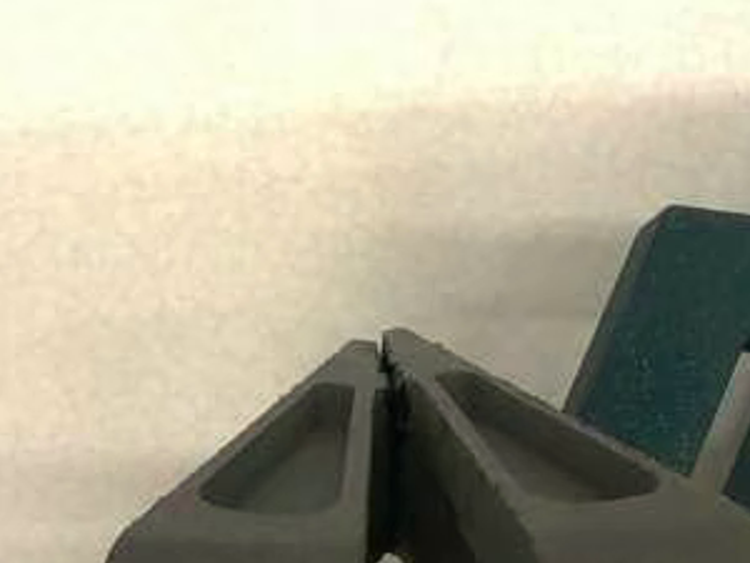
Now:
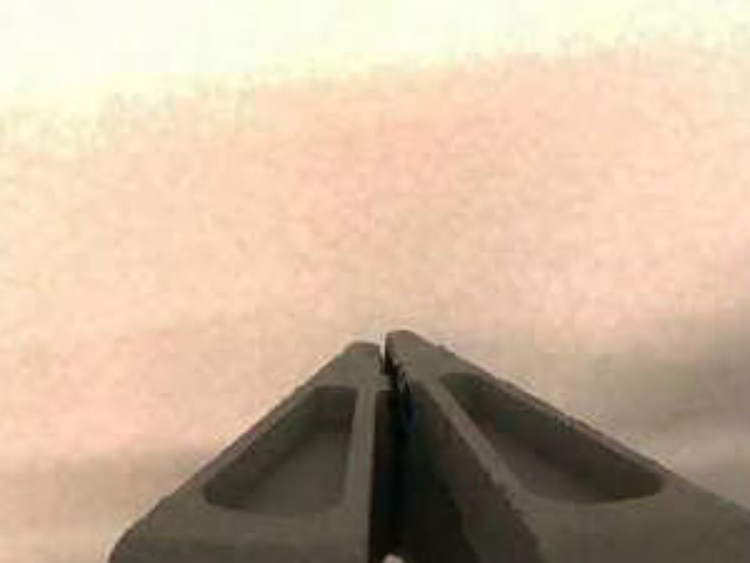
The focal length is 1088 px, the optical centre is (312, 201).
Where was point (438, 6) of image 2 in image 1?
out of view
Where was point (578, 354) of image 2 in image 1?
out of view
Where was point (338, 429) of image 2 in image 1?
on the gripper
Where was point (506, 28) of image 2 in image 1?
out of view
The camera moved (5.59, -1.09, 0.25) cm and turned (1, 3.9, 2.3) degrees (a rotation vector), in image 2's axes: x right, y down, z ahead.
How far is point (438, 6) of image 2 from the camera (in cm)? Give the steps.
Match in image 1: out of view, so can't triangulate
Depth ≈ 20.8 cm
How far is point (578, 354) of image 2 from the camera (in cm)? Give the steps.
Match in image 1: out of view, so can't triangulate
Depth ≈ 19.8 cm
